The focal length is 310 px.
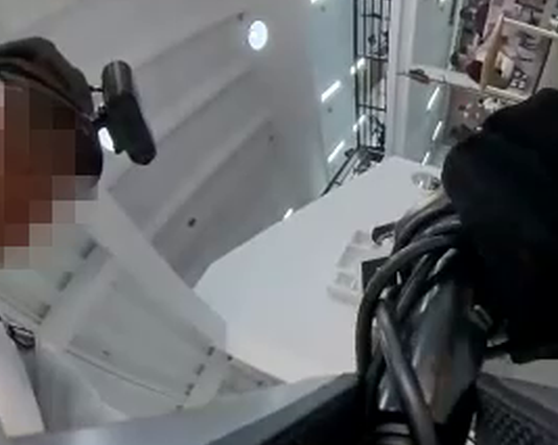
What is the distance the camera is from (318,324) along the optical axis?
142.28 inches

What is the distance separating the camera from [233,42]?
6415 mm

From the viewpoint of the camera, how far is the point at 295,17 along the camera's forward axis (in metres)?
6.12

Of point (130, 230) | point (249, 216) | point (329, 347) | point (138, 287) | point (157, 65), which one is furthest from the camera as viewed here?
point (249, 216)

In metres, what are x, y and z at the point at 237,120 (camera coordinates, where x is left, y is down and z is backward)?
(0.999, -2.238, -7.233)

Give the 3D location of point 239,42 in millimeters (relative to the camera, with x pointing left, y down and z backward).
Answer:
(1051, -3722, -6522)

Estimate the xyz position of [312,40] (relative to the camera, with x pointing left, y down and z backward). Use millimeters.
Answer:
(-481, -3941, -6468)

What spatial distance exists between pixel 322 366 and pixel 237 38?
6.36 metres

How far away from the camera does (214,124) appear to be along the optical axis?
6818mm

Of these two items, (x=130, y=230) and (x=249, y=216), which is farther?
(x=249, y=216)

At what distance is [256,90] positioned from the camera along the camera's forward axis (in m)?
7.36

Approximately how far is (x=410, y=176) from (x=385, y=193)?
0.62 meters

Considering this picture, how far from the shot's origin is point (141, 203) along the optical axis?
601.7 centimetres

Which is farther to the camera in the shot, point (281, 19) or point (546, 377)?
point (281, 19)

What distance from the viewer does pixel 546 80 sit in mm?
1041

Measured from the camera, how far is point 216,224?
7.59 m

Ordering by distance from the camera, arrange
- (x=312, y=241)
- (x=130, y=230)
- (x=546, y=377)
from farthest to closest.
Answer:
(x=312, y=241), (x=130, y=230), (x=546, y=377)

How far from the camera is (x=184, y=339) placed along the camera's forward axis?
3.14 meters

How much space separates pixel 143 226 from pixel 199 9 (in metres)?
4.01

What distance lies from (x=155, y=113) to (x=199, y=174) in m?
1.59

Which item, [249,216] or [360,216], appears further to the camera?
[249,216]

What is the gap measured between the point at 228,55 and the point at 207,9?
103.8 centimetres

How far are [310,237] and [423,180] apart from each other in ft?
6.76
